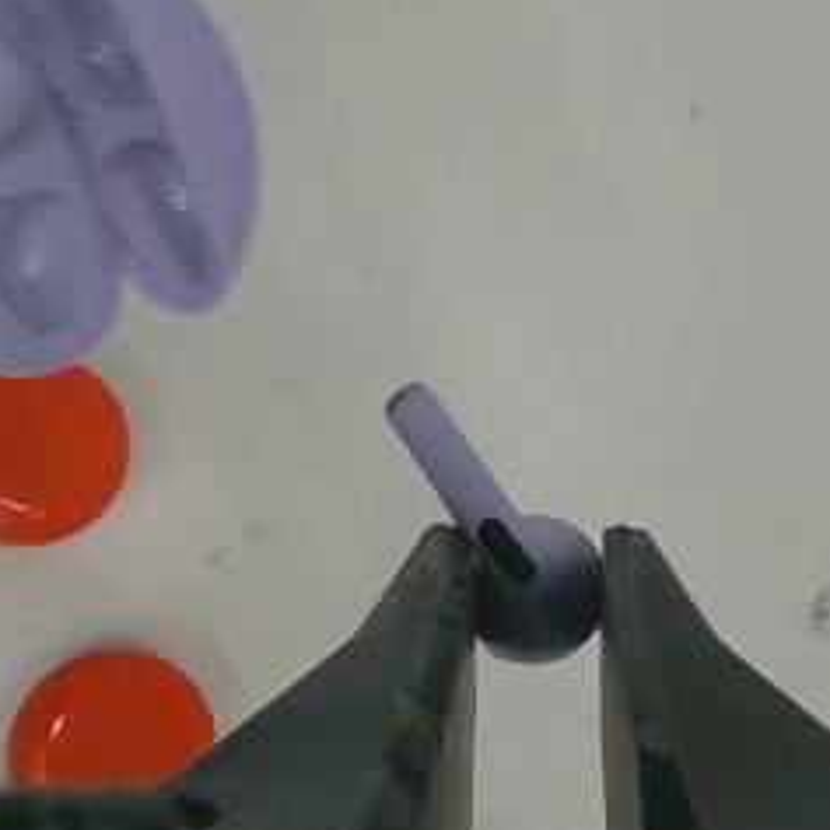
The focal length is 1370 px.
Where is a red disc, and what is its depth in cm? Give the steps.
Pixel: (117, 719)
Endpoints: (15, 717), (211, 717)
Apparent span = 211 − 15 = 196 px
Actual span ≈ 4.6 cm
Distance from the camera = focal length × actual span / apparent span = 1370 × 4.6 / 196 = 32.2 cm
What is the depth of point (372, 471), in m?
0.393
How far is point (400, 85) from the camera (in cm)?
42.8
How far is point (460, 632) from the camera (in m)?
0.111
